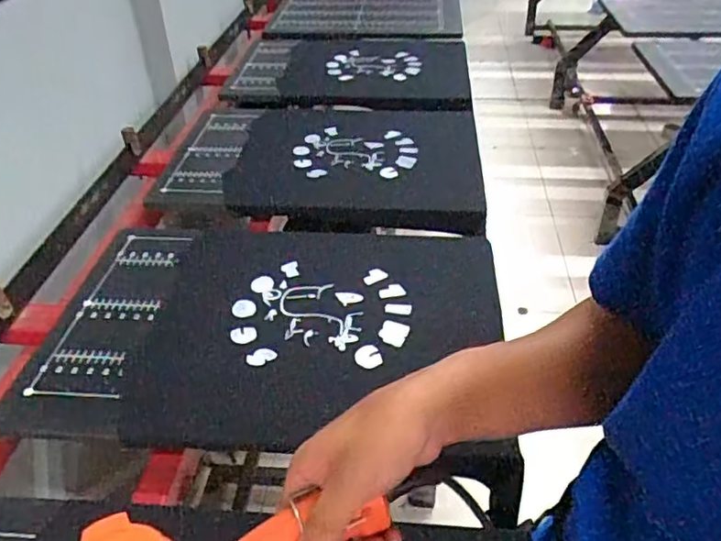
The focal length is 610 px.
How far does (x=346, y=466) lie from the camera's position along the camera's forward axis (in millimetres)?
350

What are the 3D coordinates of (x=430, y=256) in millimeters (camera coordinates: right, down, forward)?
(106, -22, 925)

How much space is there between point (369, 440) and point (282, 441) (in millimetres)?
409

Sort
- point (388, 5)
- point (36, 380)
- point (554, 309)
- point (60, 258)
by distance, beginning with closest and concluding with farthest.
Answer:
point (36, 380), point (60, 258), point (388, 5), point (554, 309)

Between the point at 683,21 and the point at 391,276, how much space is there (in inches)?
82.46

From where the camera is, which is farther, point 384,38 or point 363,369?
point 384,38

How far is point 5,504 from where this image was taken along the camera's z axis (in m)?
0.61

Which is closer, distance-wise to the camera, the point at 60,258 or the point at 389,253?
the point at 389,253

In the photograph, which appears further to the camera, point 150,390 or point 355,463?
point 150,390

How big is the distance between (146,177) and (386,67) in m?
0.73

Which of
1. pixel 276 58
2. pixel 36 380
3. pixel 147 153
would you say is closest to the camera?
pixel 36 380

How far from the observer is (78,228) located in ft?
3.53

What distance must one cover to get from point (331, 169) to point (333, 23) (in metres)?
0.88

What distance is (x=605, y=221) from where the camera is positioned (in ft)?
8.03

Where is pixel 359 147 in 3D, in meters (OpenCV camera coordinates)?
(-0.002, -0.253, 1.244)

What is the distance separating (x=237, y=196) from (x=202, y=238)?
193 mm

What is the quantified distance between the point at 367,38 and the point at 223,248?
113.3 centimetres

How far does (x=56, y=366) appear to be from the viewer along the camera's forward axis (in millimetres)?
771

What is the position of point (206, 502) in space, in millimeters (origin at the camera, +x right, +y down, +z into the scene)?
(-183, 275, 722)

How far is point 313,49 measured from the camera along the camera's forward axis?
5.716ft

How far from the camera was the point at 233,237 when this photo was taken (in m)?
0.99

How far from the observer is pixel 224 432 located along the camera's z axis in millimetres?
738

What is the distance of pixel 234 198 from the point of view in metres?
1.16
